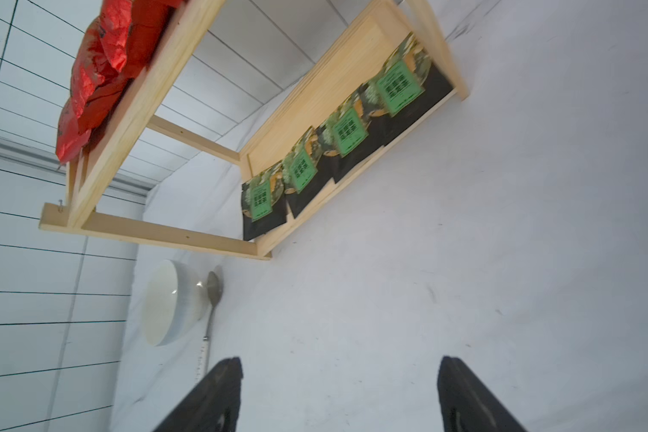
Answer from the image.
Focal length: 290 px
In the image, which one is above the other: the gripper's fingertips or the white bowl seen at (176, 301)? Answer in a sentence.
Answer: In the image, the white bowl seen at (176, 301) is above the gripper's fingertips.
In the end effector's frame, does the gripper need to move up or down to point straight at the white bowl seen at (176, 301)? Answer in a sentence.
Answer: In gripper coordinates, pointing straight at the white bowl seen at (176, 301) requires the gripper to move down.
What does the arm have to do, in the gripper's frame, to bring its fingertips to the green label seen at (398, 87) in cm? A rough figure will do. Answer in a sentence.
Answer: Move 6 cm to the right, 6 cm up and 26 cm forward.
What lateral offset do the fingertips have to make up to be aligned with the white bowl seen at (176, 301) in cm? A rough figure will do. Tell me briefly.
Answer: Roughly 24 cm to the left.
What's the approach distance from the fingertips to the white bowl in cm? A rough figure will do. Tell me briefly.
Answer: 25 cm or so.
